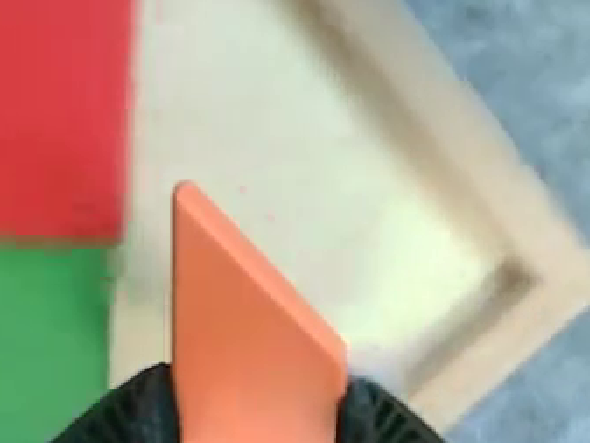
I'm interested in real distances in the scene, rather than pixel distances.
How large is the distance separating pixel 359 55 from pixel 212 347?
56 mm

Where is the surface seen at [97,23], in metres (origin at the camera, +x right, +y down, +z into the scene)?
(-0.031, -0.031, 0.125)

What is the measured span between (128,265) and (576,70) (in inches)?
3.49

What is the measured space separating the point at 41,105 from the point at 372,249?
0.061m

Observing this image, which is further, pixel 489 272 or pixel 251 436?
pixel 489 272

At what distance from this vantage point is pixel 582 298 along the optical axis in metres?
0.143

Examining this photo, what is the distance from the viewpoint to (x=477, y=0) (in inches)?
5.63

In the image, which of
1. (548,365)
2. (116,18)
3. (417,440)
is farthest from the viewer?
(548,365)

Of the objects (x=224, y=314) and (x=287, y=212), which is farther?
(x=287, y=212)

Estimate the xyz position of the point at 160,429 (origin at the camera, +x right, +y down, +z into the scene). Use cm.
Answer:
(-1.9, 2.9, 11.0)

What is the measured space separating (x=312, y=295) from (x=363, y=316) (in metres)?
0.010

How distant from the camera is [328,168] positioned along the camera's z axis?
0.460 ft

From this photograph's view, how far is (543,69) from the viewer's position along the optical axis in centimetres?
14.6

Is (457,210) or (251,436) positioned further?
(457,210)

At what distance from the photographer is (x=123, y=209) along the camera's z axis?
129mm

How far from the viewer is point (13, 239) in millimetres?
127

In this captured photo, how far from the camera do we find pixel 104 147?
127 mm

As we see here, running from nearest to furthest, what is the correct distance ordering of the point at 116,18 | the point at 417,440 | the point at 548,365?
the point at 417,440 → the point at 116,18 → the point at 548,365

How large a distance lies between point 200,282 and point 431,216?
0.053 metres

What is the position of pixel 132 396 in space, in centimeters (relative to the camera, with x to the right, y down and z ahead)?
(-2.3, 2.5, 11.2)

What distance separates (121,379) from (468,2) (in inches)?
3.59

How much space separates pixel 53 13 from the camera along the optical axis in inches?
4.88

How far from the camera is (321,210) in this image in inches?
5.54
